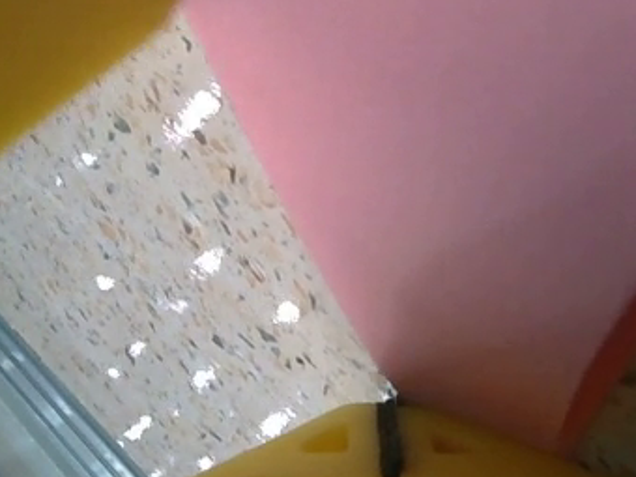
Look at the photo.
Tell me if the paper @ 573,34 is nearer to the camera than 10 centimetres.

yes

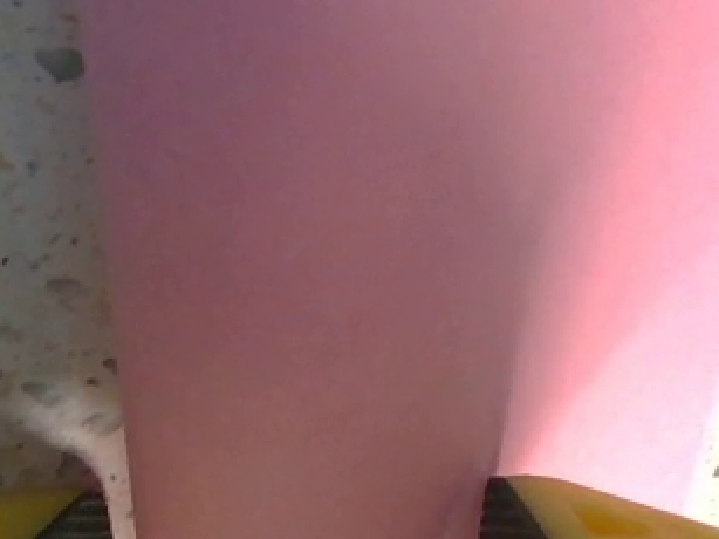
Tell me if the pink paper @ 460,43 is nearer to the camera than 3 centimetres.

no

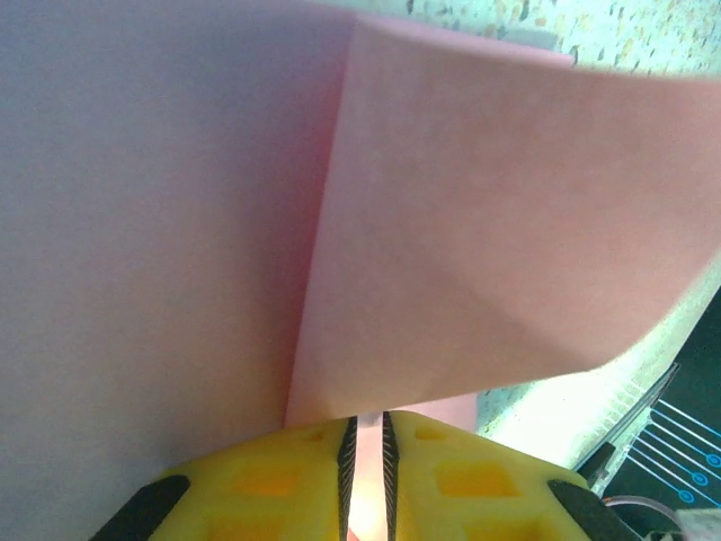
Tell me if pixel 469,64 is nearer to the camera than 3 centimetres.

no

